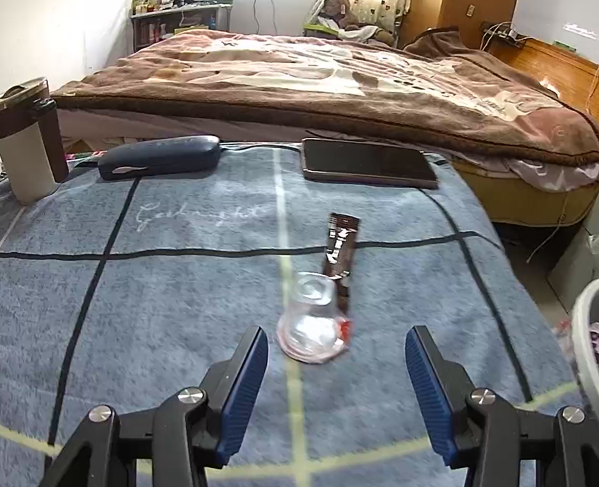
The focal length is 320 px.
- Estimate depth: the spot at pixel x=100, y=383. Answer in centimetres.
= 15.9
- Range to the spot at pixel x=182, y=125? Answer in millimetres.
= 601
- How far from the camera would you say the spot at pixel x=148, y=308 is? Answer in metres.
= 0.205
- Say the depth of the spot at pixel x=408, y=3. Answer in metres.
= 1.955
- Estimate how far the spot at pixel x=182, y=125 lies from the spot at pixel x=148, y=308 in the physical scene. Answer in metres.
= 0.505
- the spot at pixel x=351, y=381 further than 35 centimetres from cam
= no
